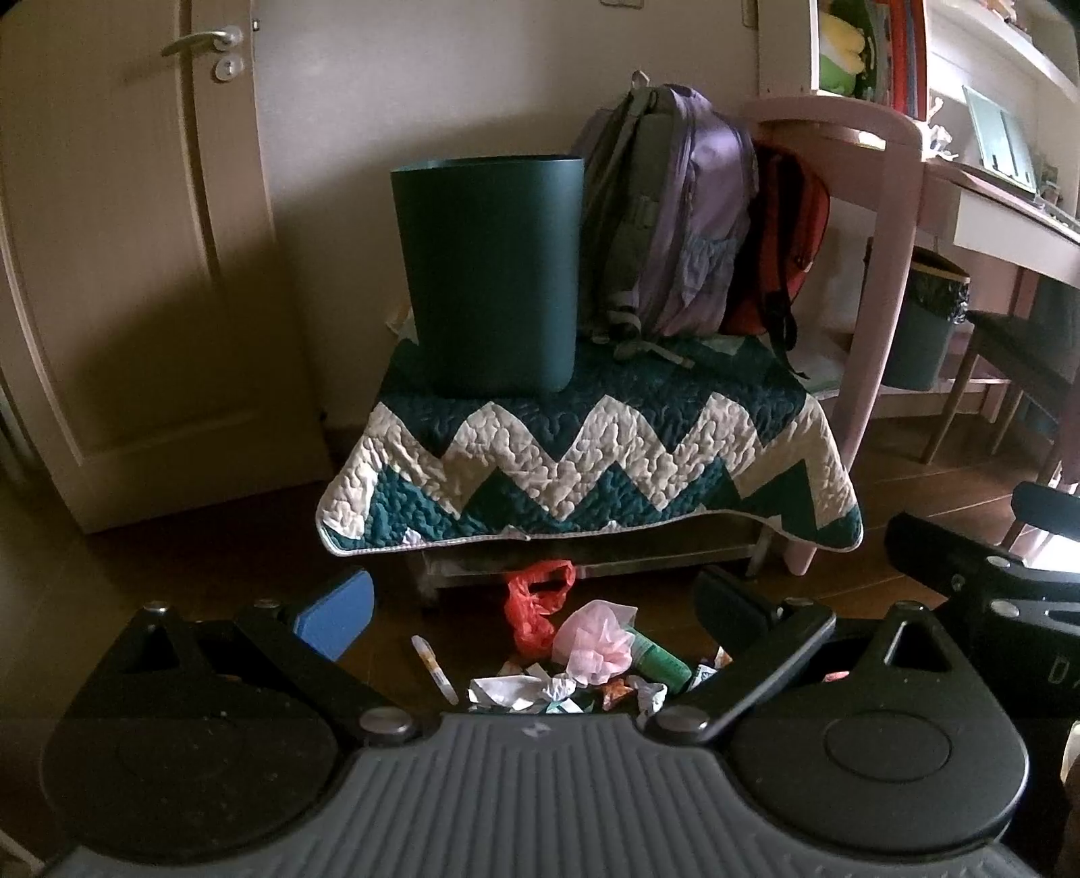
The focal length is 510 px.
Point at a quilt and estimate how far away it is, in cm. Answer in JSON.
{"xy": [587, 445], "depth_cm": 61.0}
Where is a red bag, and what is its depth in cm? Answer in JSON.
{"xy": [532, 600], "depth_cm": 78.2}
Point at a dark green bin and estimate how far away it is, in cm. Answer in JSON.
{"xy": [489, 269], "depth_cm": 53.1}
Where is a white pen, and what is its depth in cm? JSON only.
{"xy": [432, 664], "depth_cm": 72.4}
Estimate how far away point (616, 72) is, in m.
0.764
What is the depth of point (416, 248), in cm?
52.8
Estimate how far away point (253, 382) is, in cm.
94.0
